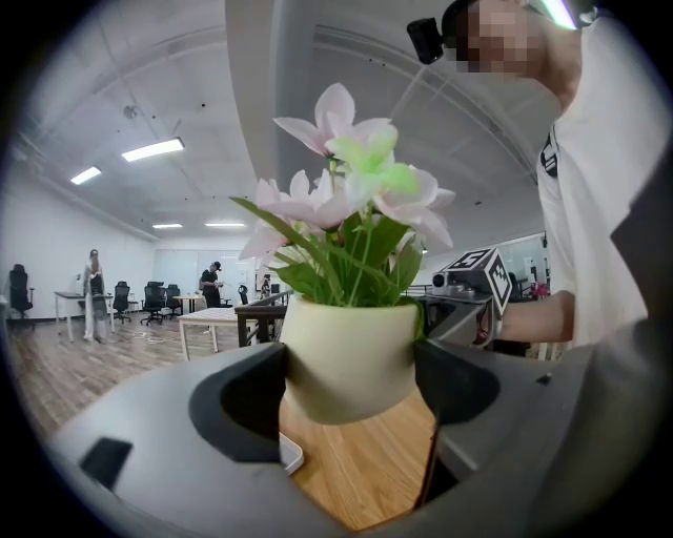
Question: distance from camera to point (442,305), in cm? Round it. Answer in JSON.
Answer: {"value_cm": 17}

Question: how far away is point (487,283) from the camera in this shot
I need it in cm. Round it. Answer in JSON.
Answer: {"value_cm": 14}

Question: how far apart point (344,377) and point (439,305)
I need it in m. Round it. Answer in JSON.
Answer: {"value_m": 0.15}

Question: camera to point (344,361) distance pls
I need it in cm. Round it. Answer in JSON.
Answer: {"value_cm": 9}

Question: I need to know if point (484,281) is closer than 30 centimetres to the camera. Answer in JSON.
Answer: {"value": true}

